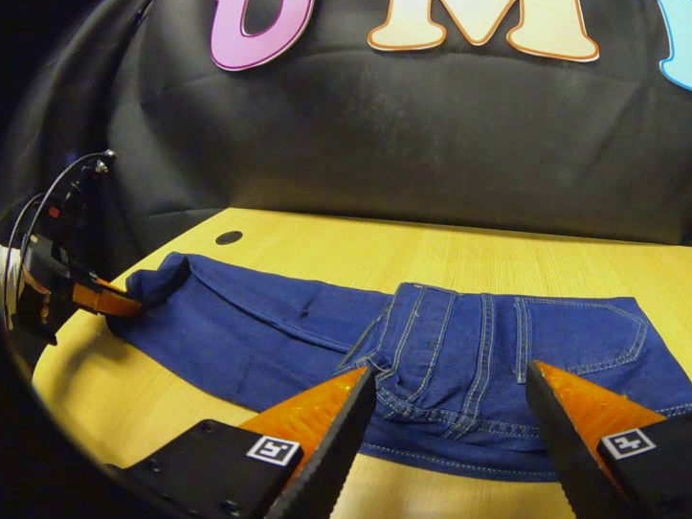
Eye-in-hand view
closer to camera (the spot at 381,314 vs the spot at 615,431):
the spot at 615,431
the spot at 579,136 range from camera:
34.2 cm
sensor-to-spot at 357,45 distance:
40.2 cm
